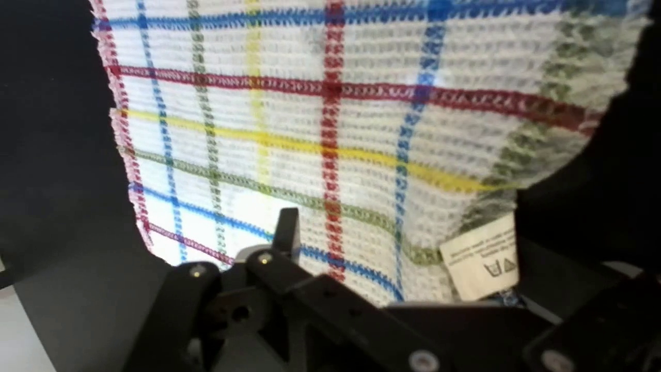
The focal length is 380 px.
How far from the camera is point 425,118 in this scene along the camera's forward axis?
0.144 m

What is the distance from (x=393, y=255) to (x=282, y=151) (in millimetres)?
75

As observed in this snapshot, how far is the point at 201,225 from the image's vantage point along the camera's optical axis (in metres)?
0.250

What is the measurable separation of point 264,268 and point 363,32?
9.8 centimetres

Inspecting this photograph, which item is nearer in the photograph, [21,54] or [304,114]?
[304,114]

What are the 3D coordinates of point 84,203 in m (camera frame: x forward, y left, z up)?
(0.351, 0.230, -0.015)

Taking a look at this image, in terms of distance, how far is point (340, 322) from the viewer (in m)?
0.081

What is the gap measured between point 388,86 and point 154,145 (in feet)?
0.574

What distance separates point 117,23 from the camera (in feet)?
0.764

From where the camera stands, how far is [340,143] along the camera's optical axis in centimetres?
17.0

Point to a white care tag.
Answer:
(482, 259)

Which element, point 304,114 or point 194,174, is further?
point 194,174

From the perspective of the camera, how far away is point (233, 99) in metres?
0.198

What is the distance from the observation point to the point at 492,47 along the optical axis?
124 millimetres

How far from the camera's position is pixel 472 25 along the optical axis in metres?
0.126

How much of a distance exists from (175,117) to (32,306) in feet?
1.844

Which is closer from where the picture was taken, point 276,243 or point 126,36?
point 276,243

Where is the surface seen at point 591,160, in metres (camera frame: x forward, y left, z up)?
(0.120, -0.082, 0.009)
